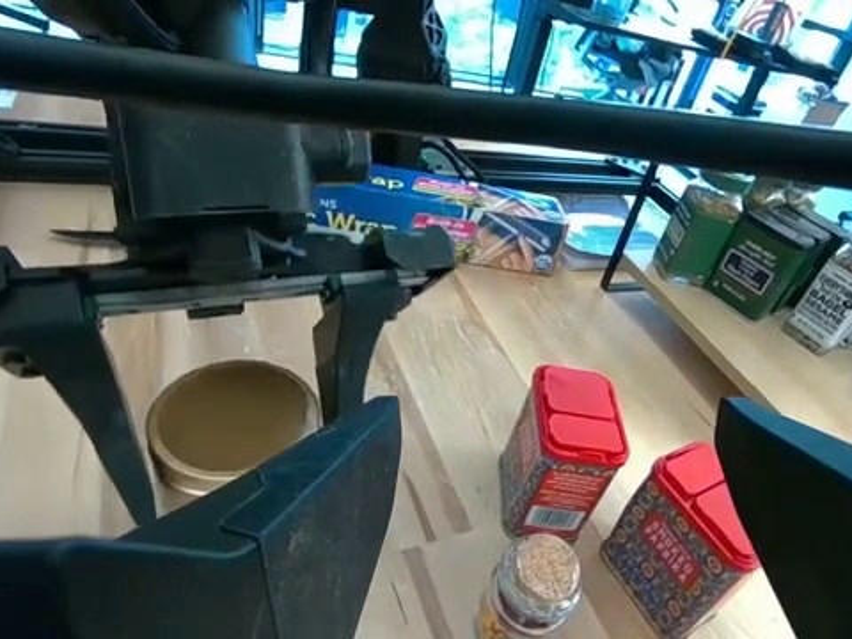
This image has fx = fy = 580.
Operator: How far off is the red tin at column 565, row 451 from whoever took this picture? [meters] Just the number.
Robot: 0.283
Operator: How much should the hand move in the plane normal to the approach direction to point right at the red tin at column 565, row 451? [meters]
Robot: right by 0.018 / down by 0.103
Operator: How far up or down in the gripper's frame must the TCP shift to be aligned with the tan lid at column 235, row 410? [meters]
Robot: down by 0.050
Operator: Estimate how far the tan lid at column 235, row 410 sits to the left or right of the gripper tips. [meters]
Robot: left by 0.111
